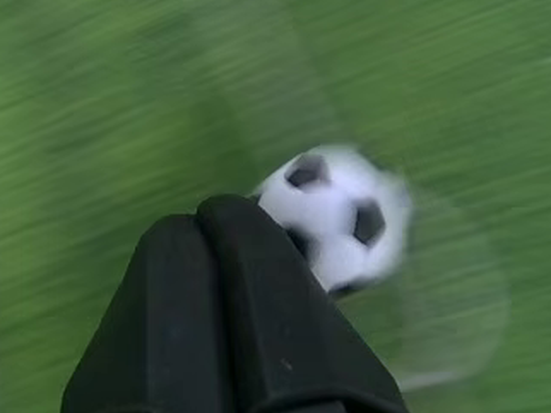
**Camera distance of the point at (307, 86) in centimetres? Reply in plain English.**
The picture puts the point at (307, 86) at a depth of 14.2 cm.

**Camera distance of the point at (500, 151) in centimetres? Reply in plain English.**
The picture puts the point at (500, 151) at a depth of 14.2 cm.

**Camera distance of the point at (236, 359) in centimetres? Reply in plain English.**
The picture puts the point at (236, 359) at a depth of 6.5 cm.

